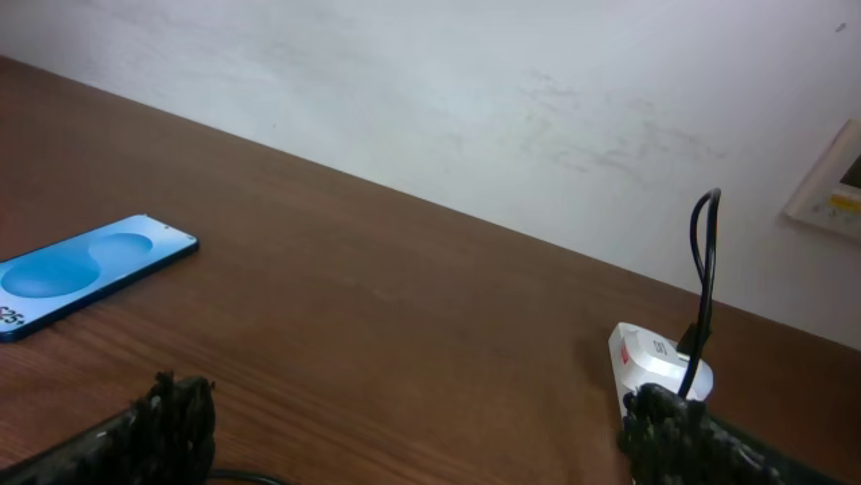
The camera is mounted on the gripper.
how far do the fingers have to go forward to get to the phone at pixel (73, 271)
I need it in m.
Roughly 0.214 metres
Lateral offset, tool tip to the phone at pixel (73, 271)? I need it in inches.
10.6 inches to the left
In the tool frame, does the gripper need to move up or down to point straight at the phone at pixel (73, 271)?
Down
